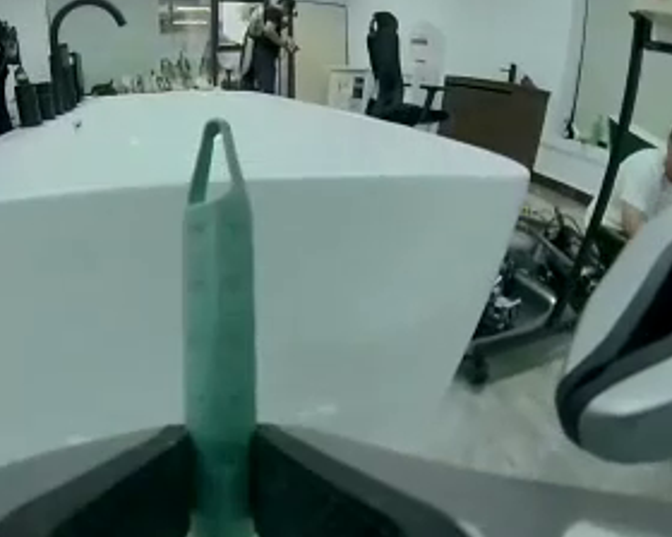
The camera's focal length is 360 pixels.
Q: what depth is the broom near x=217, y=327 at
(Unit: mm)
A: Approximately 94 millimetres.
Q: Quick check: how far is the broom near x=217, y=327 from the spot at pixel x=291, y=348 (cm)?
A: My estimate is 26.4 centimetres.
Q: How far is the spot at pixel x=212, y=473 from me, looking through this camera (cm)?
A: Roughly 9.2 centimetres from the viewpoint.
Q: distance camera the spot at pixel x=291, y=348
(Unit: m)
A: That's 0.350 metres.
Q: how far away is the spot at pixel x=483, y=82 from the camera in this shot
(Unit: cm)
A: 273.9 centimetres, roughly.
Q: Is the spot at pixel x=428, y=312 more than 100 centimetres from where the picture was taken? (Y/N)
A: N
